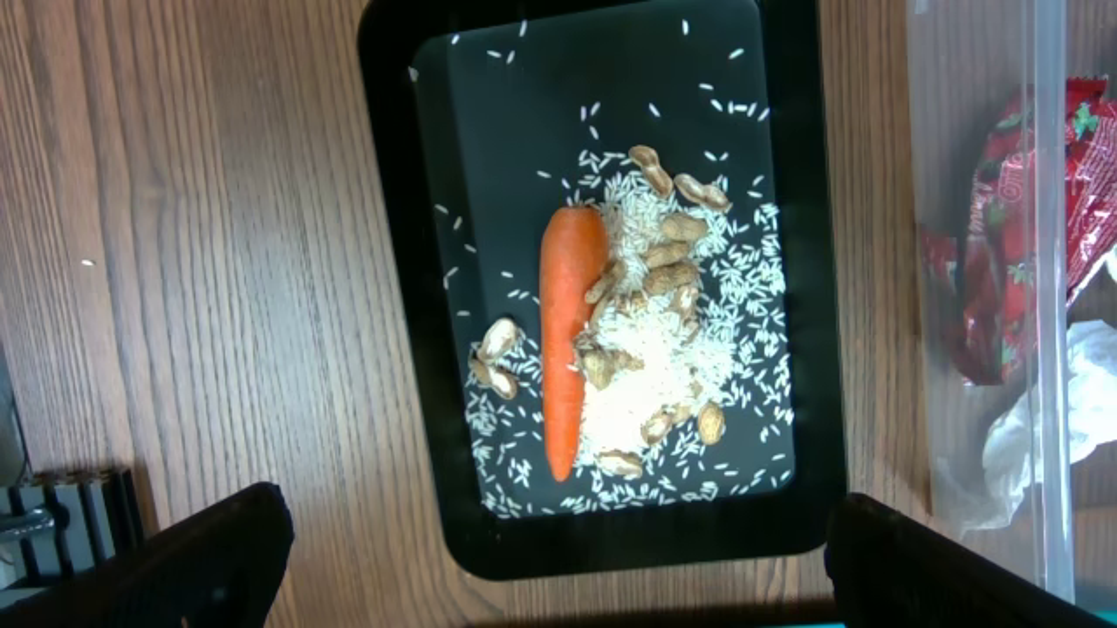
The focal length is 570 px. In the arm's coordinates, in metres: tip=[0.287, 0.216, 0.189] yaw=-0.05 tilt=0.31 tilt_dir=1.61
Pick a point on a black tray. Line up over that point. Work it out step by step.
Black tray: pixel (770, 524)
Spot straight below the gripper: (569, 337)
Error right in the picture ≈ 0.106 m
Error up in the picture ≈ -0.101 m
Picture right, in the arm's axes = (cos(yaw), sin(yaw)) = (cos(-0.05), sin(-0.05)) = (0.999, -0.050)
Picture up, in the arm's axes = (-sin(yaw), cos(yaw)) = (0.050, 0.999)
Move = error right × picture right + error up × picture up = 0.106 × (0.999, -0.050) + (-0.101) × (0.050, 0.999) = (0.101, -0.106) m
Target = tip + move = (0.287, 0.216) + (0.101, -0.106) = (0.388, 0.110) m
Distance to move = √(0.101² + (-0.106)²) = 0.146 m
Lined up to begin with (within 0.02 m)? 0.146 ≥ 0.02, so no
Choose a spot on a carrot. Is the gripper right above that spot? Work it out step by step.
Carrot: pixel (576, 238)
Spot straight below the gripper: (569, 337)
Error right in the picture ≈ 0.003 m
Error up in the picture ≈ 0.046 m
Picture right, in the arm's axes = (cos(yaw), sin(yaw)) = (cos(-0.05), sin(-0.05)) = (0.999, -0.050)
Picture up, in the arm's axes = (-sin(yaw), cos(yaw)) = (0.050, 0.999)
Move = error right × picture right + error up × picture up = 0.003 × (0.999, -0.050) + 0.046 × (0.050, 0.999) = (0.005, 0.046) m
Target = tip + move = (0.287, 0.216) + (0.005, 0.046) = (0.292, 0.262) m
Distance to move = √(0.005² + 0.046²) = 0.046 m
Lined up (within 0.02 m)? 0.046 ≥ 0.02, so no
